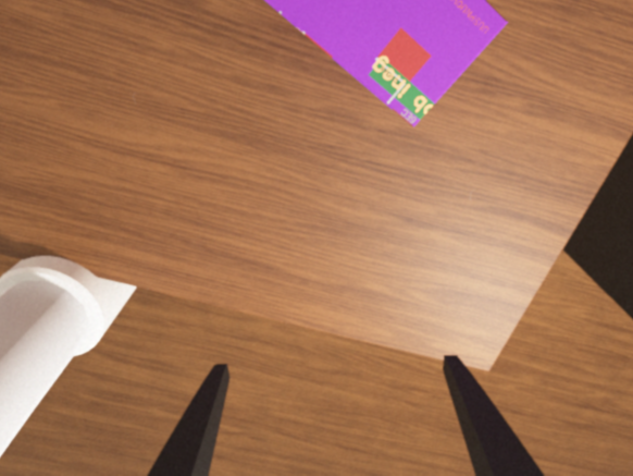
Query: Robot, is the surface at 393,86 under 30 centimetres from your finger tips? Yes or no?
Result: yes
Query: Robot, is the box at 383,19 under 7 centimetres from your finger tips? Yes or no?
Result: no
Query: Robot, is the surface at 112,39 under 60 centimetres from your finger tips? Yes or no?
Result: yes
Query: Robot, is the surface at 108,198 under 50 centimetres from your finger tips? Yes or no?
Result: yes
